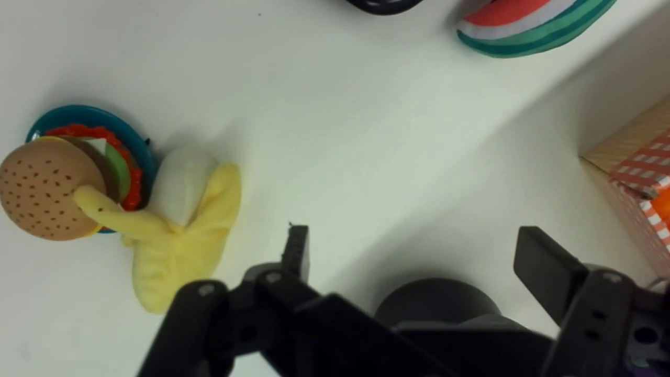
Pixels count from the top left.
[request] For this image, determine the depth of the pale yellow banana plush at column 178, row 251. [inches]
[reply] Approximately 10.2 inches
[request] depth of the toy burger at column 49, row 188
[inches]
[reply] Approximately 9.2 inches
[request] Estimate, in the real 3D scene, the distance from the toy burger at column 49, row 188 to the pale yellow banana plush at column 178, row 251. [inches]
[reply] Approximately 3.3 inches
[request] depth from camera for the checked basket at column 636, row 162
[inches]
[reply] Approximately 8.8 inches
[request] Could you check if pixel column 149, row 41 is closer to the camera than 23 inches? Write 1 for yes and 0 for no.
[reply] 1
